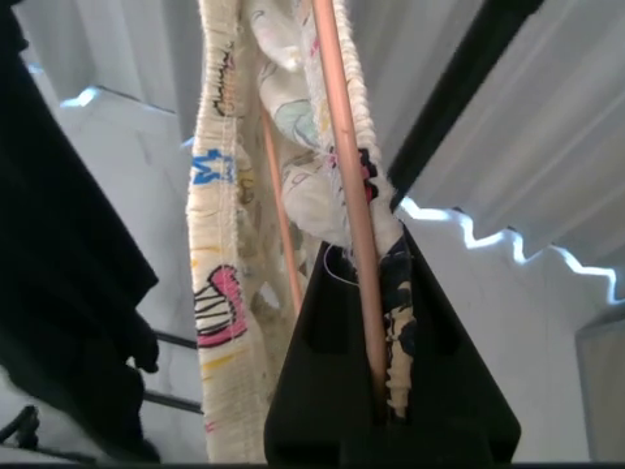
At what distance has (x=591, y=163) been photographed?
1.04 m

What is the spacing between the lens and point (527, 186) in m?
1.16

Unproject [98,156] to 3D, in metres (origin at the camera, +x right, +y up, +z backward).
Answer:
(-0.658, 0.239, -1.313)

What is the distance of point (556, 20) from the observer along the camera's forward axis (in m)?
0.79

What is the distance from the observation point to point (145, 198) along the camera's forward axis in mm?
1286

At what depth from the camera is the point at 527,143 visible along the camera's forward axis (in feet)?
3.43

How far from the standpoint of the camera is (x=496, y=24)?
0.18 m

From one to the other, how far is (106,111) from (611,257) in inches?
67.59

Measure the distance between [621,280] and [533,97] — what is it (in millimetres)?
872

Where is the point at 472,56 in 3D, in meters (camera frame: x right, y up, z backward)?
(0.075, 0.084, -0.194)

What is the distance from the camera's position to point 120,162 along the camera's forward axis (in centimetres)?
132.1

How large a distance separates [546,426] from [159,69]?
155.6 cm

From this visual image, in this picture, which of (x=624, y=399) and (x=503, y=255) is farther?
(x=503, y=255)

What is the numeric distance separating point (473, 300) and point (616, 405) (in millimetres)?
492

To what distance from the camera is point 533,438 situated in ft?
3.93

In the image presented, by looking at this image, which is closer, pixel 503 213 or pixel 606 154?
pixel 606 154

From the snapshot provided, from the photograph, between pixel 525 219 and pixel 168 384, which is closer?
pixel 168 384

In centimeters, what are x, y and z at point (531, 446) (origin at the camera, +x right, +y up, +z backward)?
(64.0, -61.7, -118.6)

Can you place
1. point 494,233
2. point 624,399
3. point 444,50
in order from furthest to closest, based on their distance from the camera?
point 494,233 → point 624,399 → point 444,50

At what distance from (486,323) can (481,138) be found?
0.61m

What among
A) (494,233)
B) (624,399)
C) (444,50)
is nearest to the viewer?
(444,50)

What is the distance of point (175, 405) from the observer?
1.04 m

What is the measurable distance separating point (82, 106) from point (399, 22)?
1056mm
